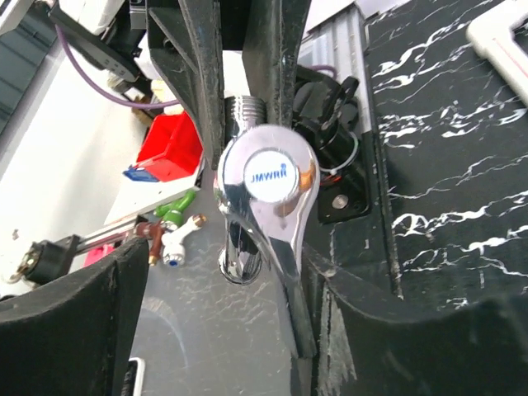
**Question:** If the shared white plastic pipe near <489, 30> is struck on the side facing toward the chrome faucet near <266, 183>, which way does it get knocked from the camera's view, right or left?
**Answer:** Right

**Question:** If the shared white plastic pipe near <489, 30> were pushed toward the left edge of the photo, would it get horizontally farther from the chrome faucet near <266, 183>?
**Answer:** No

